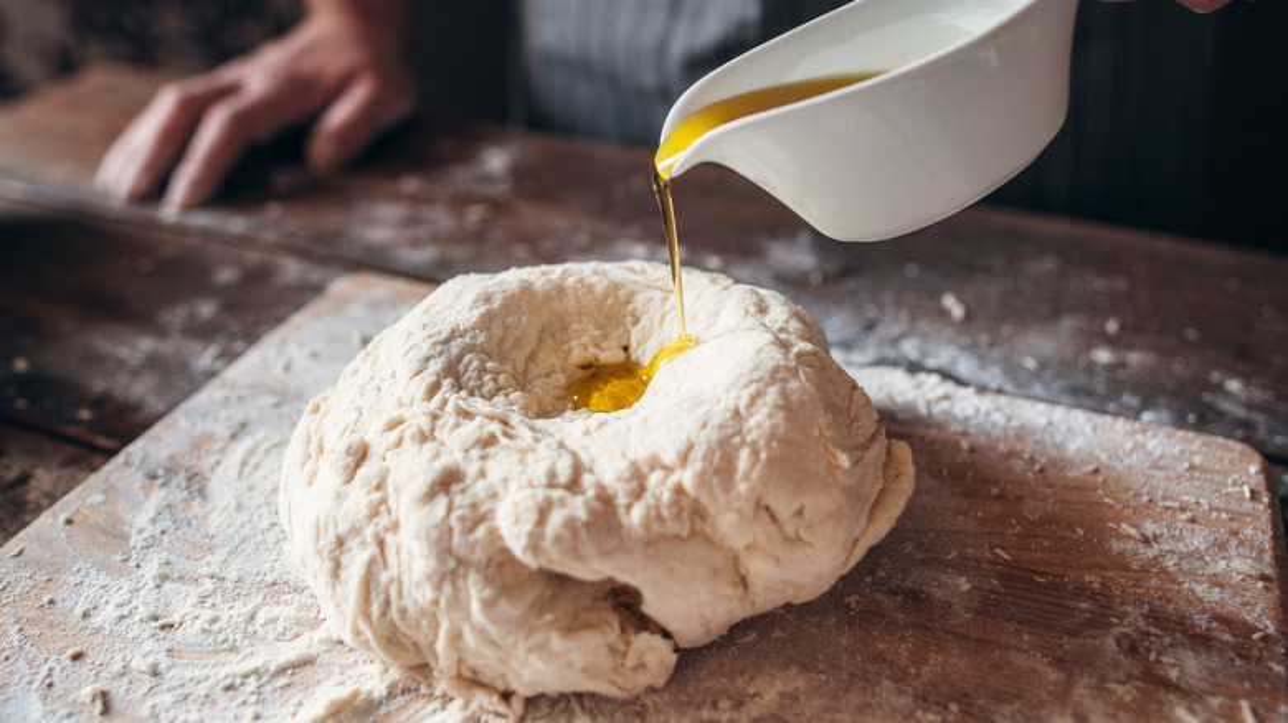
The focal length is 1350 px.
| camera proximity point (x=255, y=543) vs the dough | The dough |
| lens-to-point (x=451, y=324) distance | 21.9 inches |
| range to point (x=882, y=606) | 20.7 inches |
